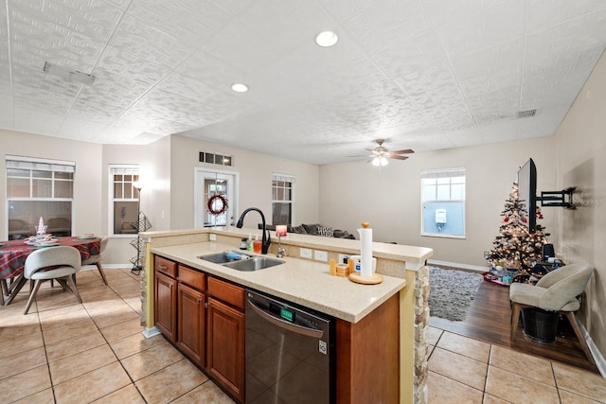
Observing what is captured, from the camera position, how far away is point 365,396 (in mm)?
1319

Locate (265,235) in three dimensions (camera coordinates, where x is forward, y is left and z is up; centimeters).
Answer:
(245, 35, -31)

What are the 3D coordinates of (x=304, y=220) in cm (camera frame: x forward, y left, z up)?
(780, -4, -57)

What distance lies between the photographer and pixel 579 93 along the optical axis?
2910mm

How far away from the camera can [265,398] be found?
1.56 meters

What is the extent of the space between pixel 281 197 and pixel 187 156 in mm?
2837

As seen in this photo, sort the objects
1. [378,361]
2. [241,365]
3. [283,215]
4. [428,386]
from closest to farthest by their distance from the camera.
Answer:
[378,361] → [241,365] → [428,386] → [283,215]

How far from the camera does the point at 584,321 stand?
2.75m

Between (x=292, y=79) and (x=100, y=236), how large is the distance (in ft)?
17.5

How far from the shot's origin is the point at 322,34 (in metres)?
1.96

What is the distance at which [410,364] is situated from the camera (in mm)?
1635

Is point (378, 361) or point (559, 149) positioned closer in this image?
point (378, 361)

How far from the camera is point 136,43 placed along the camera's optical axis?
2.08 metres

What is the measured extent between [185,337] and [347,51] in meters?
2.83

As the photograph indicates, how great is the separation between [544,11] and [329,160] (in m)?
5.75

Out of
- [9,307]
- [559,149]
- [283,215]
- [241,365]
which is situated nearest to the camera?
[241,365]

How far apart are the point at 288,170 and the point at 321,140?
2314mm

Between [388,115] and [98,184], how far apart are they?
18.9 feet

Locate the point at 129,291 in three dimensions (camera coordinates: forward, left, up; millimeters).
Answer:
(4023, 2708, -1402)

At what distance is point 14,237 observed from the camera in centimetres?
461

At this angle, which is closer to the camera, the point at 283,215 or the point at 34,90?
the point at 34,90

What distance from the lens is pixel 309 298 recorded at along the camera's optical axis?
4.42 ft
